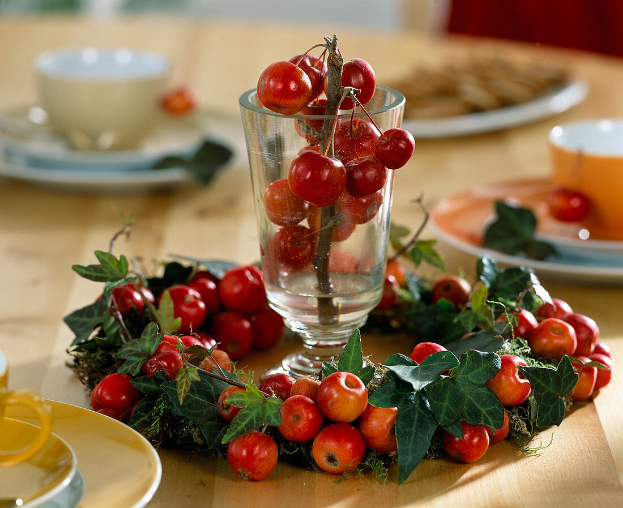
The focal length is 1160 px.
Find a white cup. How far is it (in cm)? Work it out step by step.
Location: (102, 94)
Edge pixels: (39, 90), (158, 98)
Apparent size = √((158 − 39)² + (98 − 90)²) = 119 px
Actual size ≈ 10.3 cm
Distance from the camera = focal length × actual size / apparent size = 1160 × 10.3 / 119 = 100.4 cm
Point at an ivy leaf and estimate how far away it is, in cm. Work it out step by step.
Location: (413, 433)
Edge pixels: (403, 481), (418, 394)
Apparent size = √((418 − 403)² + (481 − 394)²) = 88 px
Actual size ≈ 4.2 cm
Distance from the camera = focal length × actual size / apparent size = 1160 × 4.2 / 88 = 55.4 cm
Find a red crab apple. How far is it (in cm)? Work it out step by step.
Location: (316, 178)
Edge pixels: (291, 163), (341, 192)
Apparent size = √((341 − 291)² + (192 − 163)²) = 58 px
Actual size ≈ 2.8 cm
Distance from the camera = focal length × actual size / apparent size = 1160 × 2.8 / 58 = 56.0 cm
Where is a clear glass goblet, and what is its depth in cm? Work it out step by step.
Location: (337, 255)
Edge pixels: (307, 115), (317, 372)
Apparent size = √((317 − 307)² + (372 − 115)²) = 257 px
Actual size ≈ 13.5 cm
Distance from the camera = focal length × actual size / apparent size = 1160 × 13.5 / 257 = 60.9 cm
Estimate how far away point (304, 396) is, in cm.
57.2
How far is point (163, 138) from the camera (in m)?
1.060
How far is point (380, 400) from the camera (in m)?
0.557
